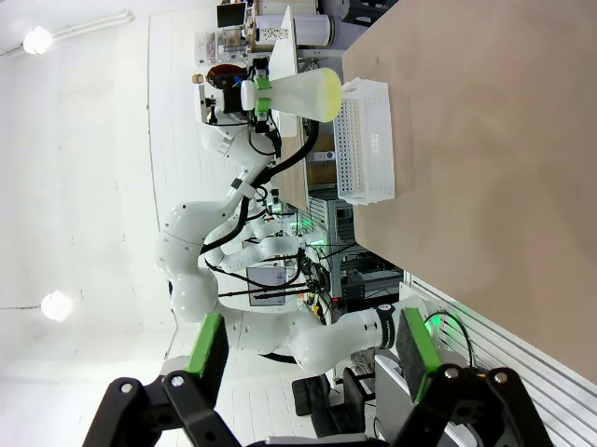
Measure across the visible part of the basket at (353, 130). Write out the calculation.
Actual size ≈ 27.7 cm
Edges: (359, 78), (367, 203)
Size in the image = √((367 - 359)² + (203 - 78)²) = 125 px
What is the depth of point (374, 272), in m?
2.282
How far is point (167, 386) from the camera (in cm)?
10.0
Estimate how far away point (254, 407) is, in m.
3.198
